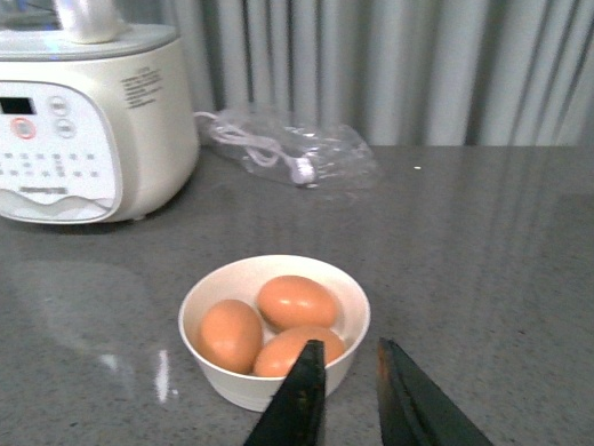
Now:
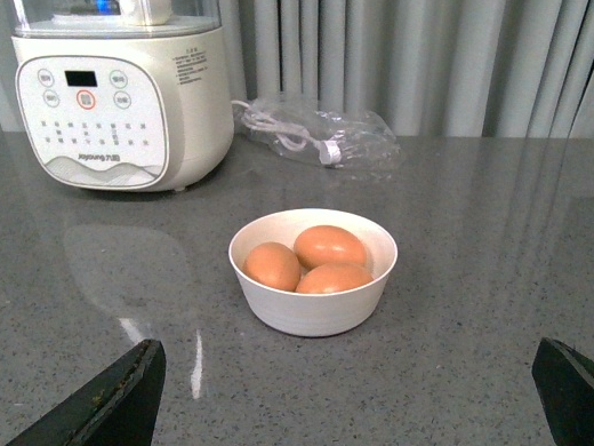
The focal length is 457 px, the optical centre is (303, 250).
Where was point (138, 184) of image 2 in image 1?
[90, 218]
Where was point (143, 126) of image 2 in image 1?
[90, 156]
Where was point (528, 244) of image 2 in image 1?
[513, 280]
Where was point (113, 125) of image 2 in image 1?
[57, 155]
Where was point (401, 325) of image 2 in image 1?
[375, 392]
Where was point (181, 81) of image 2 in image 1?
[131, 105]
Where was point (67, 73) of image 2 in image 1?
[1, 100]
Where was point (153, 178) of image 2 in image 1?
[106, 212]
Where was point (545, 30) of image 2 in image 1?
[529, 34]
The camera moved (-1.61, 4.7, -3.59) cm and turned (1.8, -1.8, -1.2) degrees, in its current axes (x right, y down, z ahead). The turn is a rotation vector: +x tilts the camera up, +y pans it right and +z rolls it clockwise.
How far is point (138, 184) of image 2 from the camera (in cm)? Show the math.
Same point in image 1: (90, 218)
Lens distortion: small
Without the rotation = (90, 218) rotated by (-1.8, 1.8, 1.2) degrees = (108, 229)
Shift in y = 229 - 184 = 45 px
Pixels from centre = 229 - 250 = -21 px
Depth = (focal length × move down - pixels from centre × move ahead) / shift = (457 × 4.7 - (-21) × (-3.59)) / 45 = (2147.9 - 75.39) / 45 = 2072.51 / 45 = 46.1 cm
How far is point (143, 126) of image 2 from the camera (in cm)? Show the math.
Same point in image 1: (90, 156)
Lens distortion: small
Without the rotation = (90, 156) rotated by (-1.8, 1.8, 1.2) degrees = (110, 168)
Shift in y = 168 - 126 = 42 px
Pixels from centre = 168 - 250 = -82 px
Depth = (focal length × move down - pixels from centre × move ahead) / shift = (457 × 4.7 - (-82) × (-3.59)) / 42 = (2147.9 - 294.38) / 42 = 1853.52 / 42 = 44.1 cm
